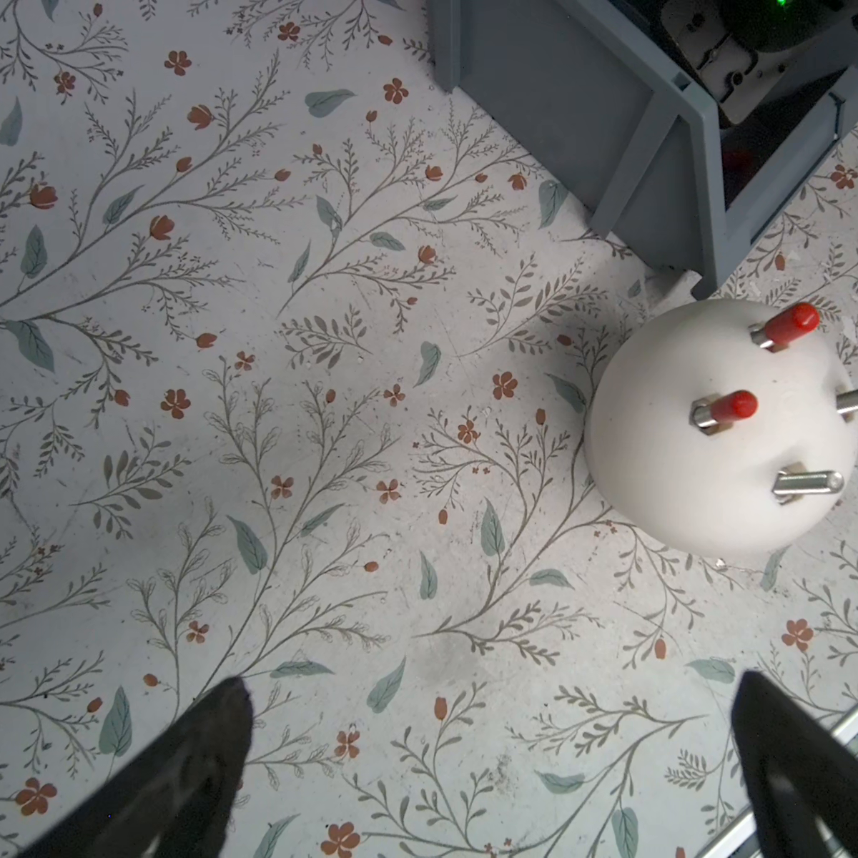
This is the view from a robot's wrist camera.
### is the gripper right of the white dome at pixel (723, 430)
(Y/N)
N

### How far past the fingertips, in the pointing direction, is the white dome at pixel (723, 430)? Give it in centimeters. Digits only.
10.7

